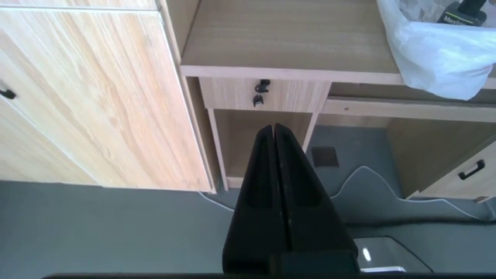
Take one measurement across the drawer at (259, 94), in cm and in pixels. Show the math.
Real size ≈ 28.9 cm
Opposite edges: (202, 92), (326, 97)
Size in pixels = √((326 − 202)² + (97 − 92)²) = 124 px
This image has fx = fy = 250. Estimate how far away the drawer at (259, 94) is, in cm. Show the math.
Distance from the camera = focal length × real size ÷ size in pixels = 250 × 28.9 ÷ 124 = 58.3 cm
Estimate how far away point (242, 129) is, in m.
1.16
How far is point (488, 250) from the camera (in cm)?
98.8
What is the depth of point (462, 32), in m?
0.42
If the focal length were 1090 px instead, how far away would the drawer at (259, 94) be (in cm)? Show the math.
Distance from the camera = focal length × real size ÷ size in pixels = 1090 × 28.9 ÷ 124 = 254.0 cm
